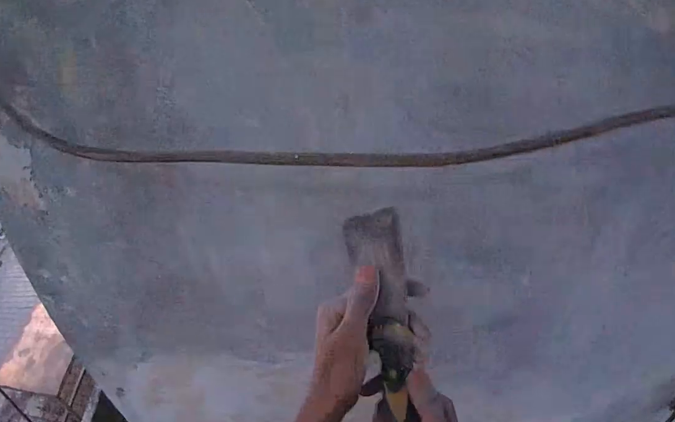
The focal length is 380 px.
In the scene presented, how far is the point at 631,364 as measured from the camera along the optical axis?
488 millimetres

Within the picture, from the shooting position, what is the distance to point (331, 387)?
0.268 metres

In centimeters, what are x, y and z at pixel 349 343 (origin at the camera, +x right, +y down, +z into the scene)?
(0.8, 9.9, 27.3)

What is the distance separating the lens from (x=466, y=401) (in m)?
0.460

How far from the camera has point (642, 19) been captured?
21.7 centimetres

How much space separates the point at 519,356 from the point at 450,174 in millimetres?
294

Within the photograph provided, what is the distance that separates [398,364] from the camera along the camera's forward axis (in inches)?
10.52

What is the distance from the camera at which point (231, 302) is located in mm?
354

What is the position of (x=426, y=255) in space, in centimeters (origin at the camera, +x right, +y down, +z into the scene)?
(8.1, 4.0, 33.9)

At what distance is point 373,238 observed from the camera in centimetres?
28.8

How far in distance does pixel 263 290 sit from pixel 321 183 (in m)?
0.122

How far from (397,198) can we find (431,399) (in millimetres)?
160

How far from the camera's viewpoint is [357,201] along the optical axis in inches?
11.91

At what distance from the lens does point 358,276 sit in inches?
11.49

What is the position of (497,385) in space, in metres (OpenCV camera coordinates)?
(0.224, 0.241, 0.456)
